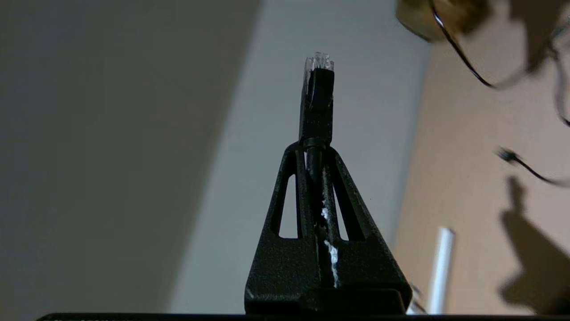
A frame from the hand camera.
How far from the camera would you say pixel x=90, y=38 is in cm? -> Approximately 41.8 cm.
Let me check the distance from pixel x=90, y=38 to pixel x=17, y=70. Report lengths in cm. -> Approximately 10.6 cm.
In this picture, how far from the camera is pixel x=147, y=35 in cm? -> Approximately 44.1 cm.
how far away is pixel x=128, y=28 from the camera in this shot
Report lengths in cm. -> Approximately 43.1 cm.
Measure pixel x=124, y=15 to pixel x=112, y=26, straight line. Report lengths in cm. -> Approximately 2.4 cm.
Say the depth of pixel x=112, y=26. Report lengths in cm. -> Approximately 42.5 cm.
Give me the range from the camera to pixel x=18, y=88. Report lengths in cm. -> Approximately 40.1 cm.
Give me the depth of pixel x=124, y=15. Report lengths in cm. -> Approximately 43.0 cm.
